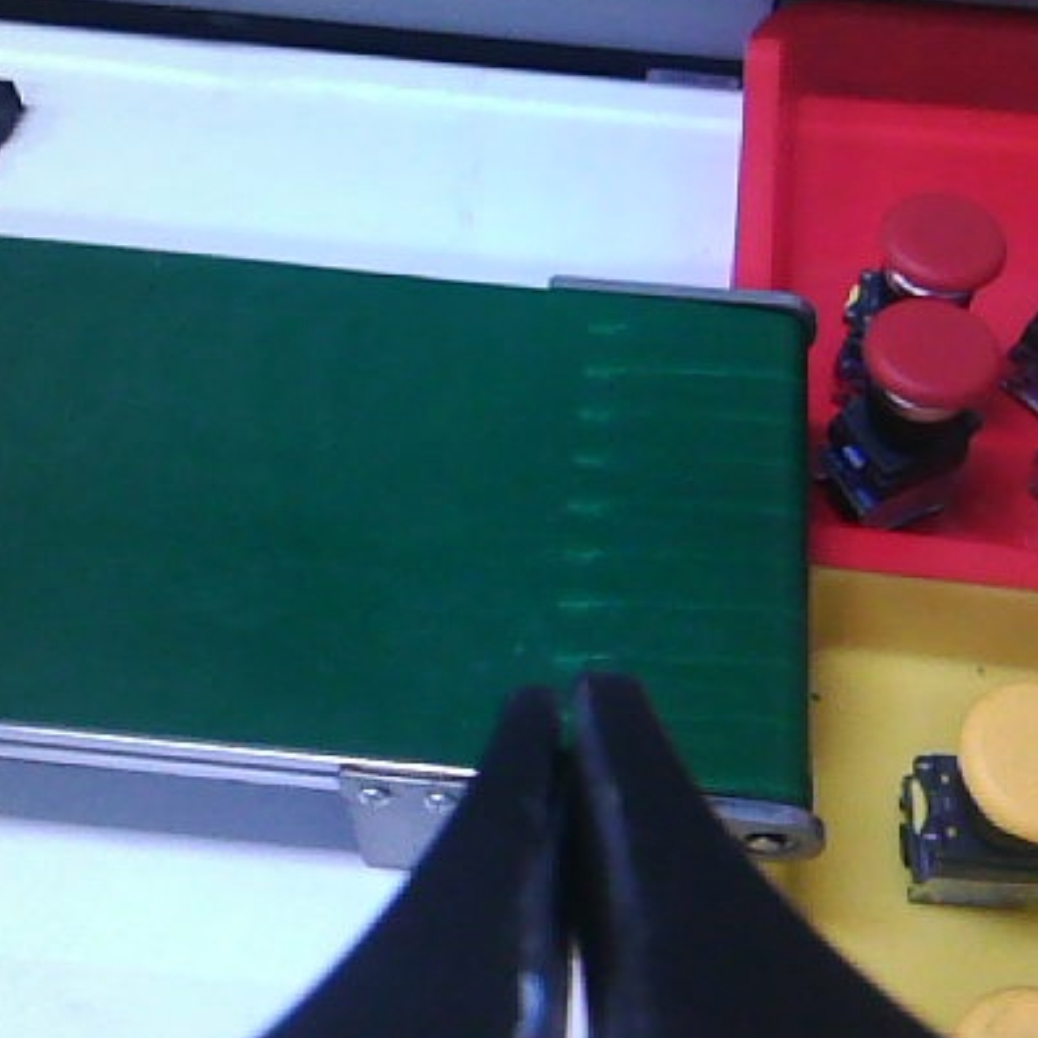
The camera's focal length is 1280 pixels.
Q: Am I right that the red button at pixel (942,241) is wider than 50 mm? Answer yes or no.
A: no
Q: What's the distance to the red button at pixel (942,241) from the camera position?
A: 382 mm
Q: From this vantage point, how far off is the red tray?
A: 520 mm
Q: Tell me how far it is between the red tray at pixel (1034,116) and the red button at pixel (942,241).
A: 174 mm
